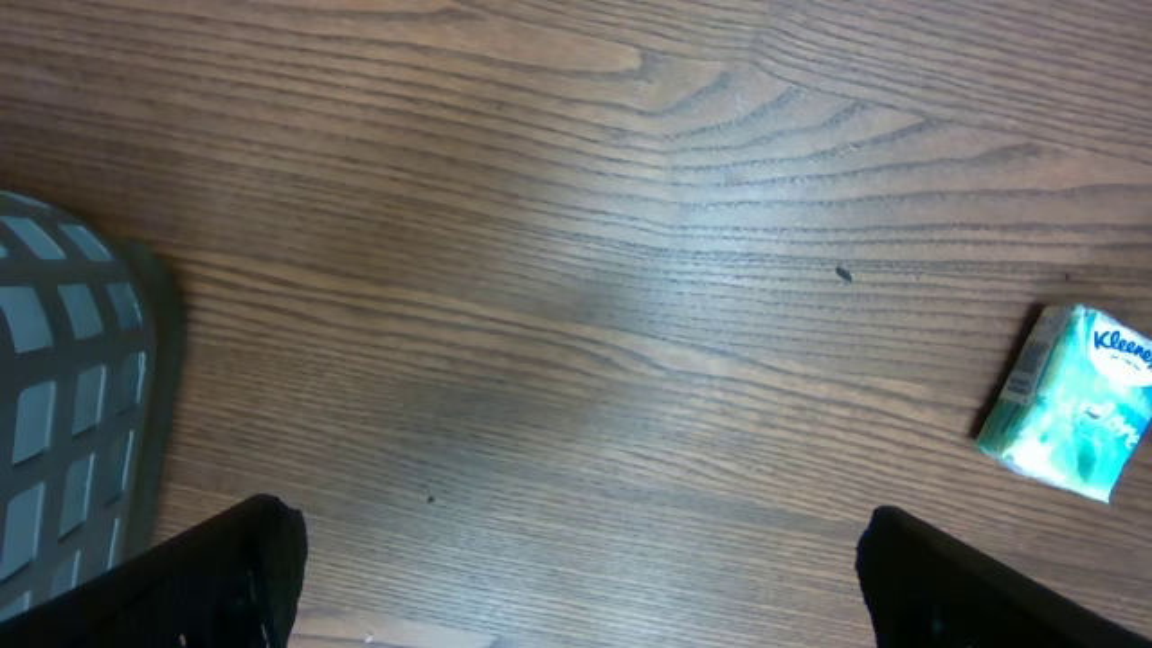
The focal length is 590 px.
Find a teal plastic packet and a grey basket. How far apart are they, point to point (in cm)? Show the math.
Teal plastic packet: at (1066, 423), depth ≈ 25.0 cm
Grey basket: at (78, 323), depth ≈ 18.0 cm
Gap in the image plane ≈ 36.9 cm
Depth gap = 25.0 − 18.0 = 7.0 cm
Straight-line distance = √(gap in the image plane² + depth gap²) = √(36.9² + 7.0²) = 37.6 cm
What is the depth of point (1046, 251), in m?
0.269
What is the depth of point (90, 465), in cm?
19.8
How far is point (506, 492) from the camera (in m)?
0.278
